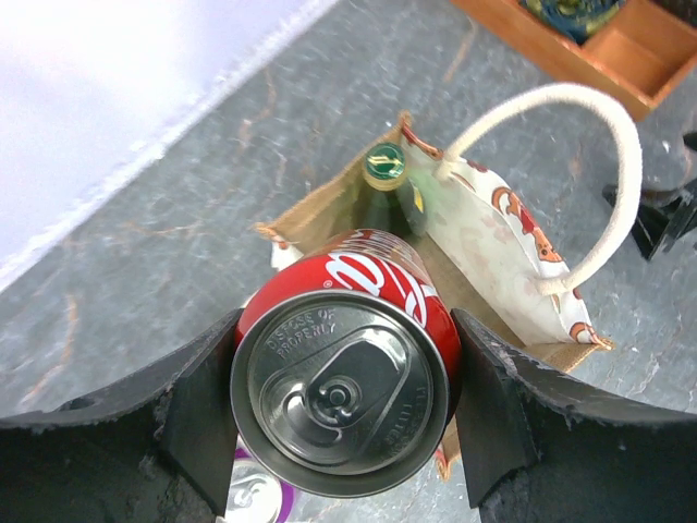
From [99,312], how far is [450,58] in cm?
47.7

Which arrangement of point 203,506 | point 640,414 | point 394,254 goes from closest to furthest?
1. point 640,414
2. point 203,506
3. point 394,254

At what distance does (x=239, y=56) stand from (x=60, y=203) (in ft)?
0.819

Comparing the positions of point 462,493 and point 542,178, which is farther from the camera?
point 542,178

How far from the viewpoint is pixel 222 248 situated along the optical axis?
0.456 m

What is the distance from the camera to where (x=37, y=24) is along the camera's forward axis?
31.8 cm

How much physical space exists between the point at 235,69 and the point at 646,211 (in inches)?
17.04

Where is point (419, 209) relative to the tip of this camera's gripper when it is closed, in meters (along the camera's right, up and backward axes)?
(0.053, 0.059, -0.182)

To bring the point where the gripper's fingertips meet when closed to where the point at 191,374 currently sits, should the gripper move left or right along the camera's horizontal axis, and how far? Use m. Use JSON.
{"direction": "left", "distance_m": 0.032}

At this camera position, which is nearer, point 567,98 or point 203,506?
point 203,506

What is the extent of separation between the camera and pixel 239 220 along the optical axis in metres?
0.460

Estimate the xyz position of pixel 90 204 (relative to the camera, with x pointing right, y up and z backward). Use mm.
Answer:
(-296, 63, -471)

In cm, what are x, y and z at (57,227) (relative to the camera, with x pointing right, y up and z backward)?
(-33.1, 3.7, -46.7)

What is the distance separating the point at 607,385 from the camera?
0.396 metres

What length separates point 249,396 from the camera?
10.5 cm

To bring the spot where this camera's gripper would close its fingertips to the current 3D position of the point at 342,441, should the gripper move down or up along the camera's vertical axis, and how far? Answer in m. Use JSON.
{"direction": "down", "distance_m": 0.025}

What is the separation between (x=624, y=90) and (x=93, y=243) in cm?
57.4

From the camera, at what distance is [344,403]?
0.336 feet

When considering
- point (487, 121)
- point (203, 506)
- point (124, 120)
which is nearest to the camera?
point (203, 506)

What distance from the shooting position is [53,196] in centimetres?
43.9

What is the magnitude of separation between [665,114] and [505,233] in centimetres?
28.1

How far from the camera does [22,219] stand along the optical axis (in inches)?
17.08

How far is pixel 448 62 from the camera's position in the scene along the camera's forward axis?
0.475 m

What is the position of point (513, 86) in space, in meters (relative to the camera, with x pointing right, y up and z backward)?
(0.174, 0.191, -0.464)

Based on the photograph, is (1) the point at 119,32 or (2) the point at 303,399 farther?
(1) the point at 119,32

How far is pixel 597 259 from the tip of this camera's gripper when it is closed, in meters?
0.165
